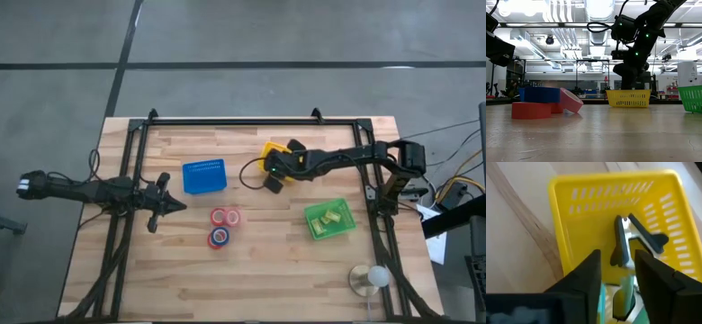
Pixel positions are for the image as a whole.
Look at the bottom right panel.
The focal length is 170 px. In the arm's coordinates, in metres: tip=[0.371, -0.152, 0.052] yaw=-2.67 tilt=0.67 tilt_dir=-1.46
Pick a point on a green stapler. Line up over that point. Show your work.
Green stapler: pixel (627, 290)
Where the gripper would land: (598, 264)
Offset right in the picture ≈ 0.022 m
Offset up in the picture ≈ -0.023 m
Picture right, in the arm's axes = (cos(yaw), sin(yaw)) = (cos(-2.67), sin(-2.67)) = (-0.891, -0.454)
Picture up, in the arm's axes = (-sin(yaw), cos(yaw)) = (0.454, -0.891)
Move = offset right * picture right + offset up * picture up = 0.022 * (-0.891, -0.454) + (-0.023) * (0.454, -0.891) = (-0.030, 0.011) m
Goal = tip + move = (0.371, -0.152) + (-0.030, 0.011) = (0.341, -0.141) m
Distance to move = sqrt((-0.030)^2 + 0.011^2) = 0.032 m
Already lined up (within 0.02 m)? 0.032 >= 0.02, so no
